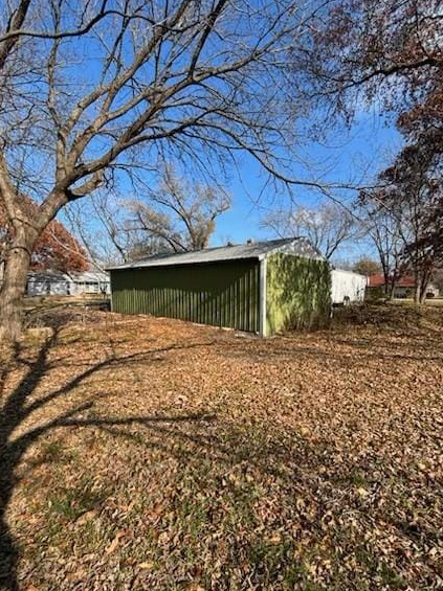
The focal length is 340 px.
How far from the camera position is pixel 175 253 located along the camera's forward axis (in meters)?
15.0

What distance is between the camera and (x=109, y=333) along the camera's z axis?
372 inches

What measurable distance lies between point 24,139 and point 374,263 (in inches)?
1694

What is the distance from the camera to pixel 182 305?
11.9 meters

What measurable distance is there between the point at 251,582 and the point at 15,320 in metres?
8.09

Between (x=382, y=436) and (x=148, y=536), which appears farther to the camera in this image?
(x=382, y=436)

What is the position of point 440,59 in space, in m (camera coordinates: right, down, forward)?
(4.92, -5.30, 7.59)

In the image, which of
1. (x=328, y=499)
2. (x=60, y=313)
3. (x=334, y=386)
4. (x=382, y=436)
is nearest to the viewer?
(x=328, y=499)

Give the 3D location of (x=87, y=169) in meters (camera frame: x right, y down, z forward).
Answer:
(-3.20, -3.00, 8.35)

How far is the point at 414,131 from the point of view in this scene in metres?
9.20

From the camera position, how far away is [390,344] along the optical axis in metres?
7.43

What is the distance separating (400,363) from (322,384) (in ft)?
6.40

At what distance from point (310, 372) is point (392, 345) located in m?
3.00

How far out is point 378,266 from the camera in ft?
145

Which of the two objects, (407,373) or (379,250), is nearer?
(407,373)

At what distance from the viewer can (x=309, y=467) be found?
2.78 m

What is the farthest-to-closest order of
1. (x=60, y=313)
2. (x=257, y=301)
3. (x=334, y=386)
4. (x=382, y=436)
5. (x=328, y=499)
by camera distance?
(x=60, y=313), (x=257, y=301), (x=334, y=386), (x=382, y=436), (x=328, y=499)

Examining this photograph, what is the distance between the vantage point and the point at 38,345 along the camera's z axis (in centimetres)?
774

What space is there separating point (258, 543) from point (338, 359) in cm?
466

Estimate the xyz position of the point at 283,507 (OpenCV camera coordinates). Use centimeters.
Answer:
(44, 150, 233)

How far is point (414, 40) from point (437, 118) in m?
1.83

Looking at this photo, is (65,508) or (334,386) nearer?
(65,508)

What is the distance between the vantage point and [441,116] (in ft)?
26.8
